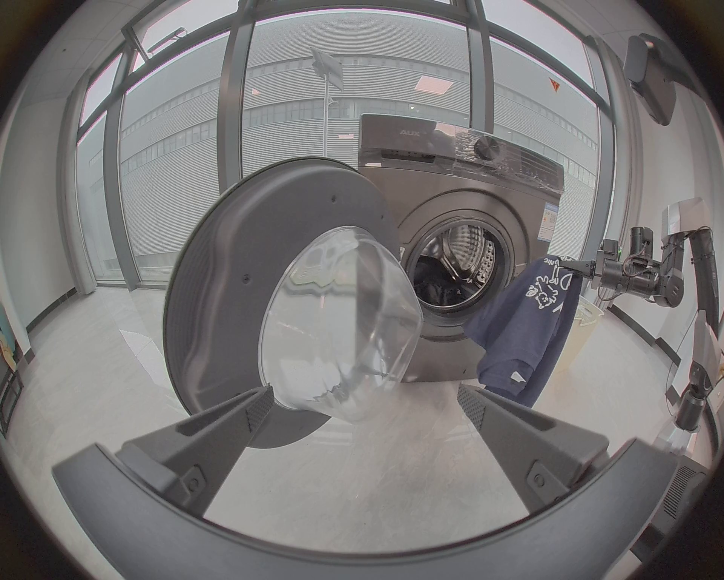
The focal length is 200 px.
Can you tell me which is farther away, the spot at (394, 402) or the spot at (304, 218)?
A. the spot at (394, 402)
B. the spot at (304, 218)
Answer: A
The spot at (255, 164) closer than the spot at (431, 135)?
A. No
B. Yes
Answer: A
For this image, determine the depth of the spot at (380, 142).
A. 114 cm
B. 63 cm
C. 35 cm
Answer: C
If I'm looking through this camera, how far away is the spot at (395, 233)?
A. 18 cm
B. 38 cm
Answer: B
How far away from the viewer does the spot at (318, 258) sit?
A. 47 cm
B. 102 cm
C. 21 cm
Answer: C
Calculate the distance from the spot at (380, 142) to the spot at (431, 135).
A. 12 cm
B. 25 cm
C. 3 cm
D. 5 cm
Answer: A
